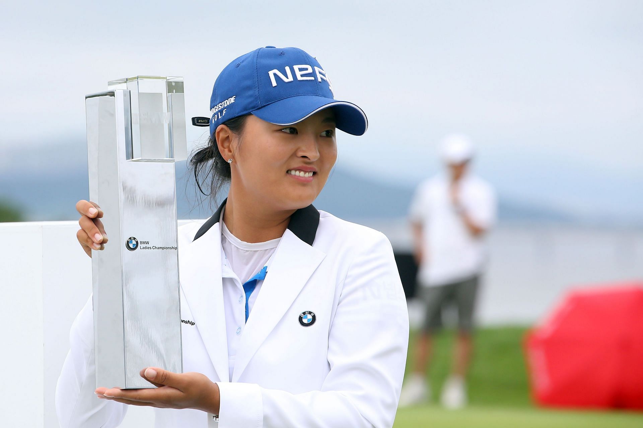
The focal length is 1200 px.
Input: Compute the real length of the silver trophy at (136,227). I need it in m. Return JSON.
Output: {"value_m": 0.40}
